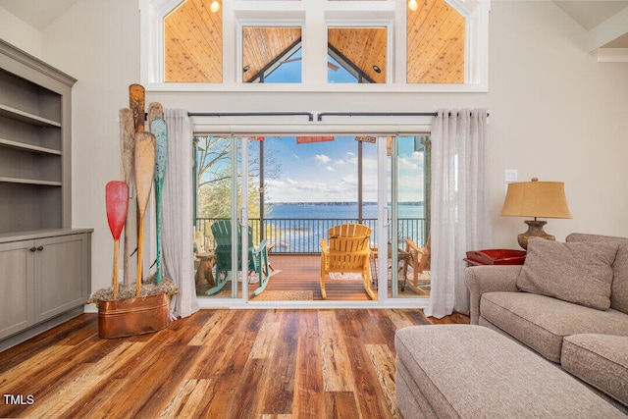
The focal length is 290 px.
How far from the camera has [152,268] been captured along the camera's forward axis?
3.09 m

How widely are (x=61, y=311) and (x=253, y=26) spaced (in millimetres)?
3551

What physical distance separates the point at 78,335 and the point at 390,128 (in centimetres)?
356

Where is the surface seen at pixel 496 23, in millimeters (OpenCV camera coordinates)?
(1988, -2037, 3199)

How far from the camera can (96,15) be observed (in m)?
3.15

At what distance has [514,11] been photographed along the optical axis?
3.19 m

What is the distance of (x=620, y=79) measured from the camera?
3170 mm

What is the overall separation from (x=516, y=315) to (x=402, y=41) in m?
2.89

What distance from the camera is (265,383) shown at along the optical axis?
1886 mm

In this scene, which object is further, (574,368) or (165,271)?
(165,271)

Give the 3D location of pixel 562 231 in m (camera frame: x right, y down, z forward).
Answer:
(2.70, 0.23, 3.18)

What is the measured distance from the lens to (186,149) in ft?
9.96

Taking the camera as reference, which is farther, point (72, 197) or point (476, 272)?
point (72, 197)

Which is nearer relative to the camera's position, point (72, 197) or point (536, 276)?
point (536, 276)

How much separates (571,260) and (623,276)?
0.84 feet

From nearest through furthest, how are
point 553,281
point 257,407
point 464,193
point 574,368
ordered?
point 574,368 → point 257,407 → point 553,281 → point 464,193

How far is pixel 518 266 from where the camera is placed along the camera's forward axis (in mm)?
2311

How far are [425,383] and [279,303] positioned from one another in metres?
2.27

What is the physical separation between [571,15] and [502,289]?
124 inches

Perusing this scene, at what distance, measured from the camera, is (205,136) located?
3254 mm

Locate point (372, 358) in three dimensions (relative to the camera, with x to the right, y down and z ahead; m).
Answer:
(0.43, 1.11, 2.18)

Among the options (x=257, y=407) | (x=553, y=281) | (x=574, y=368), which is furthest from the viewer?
(x=553, y=281)

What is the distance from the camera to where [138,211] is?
9.16 feet
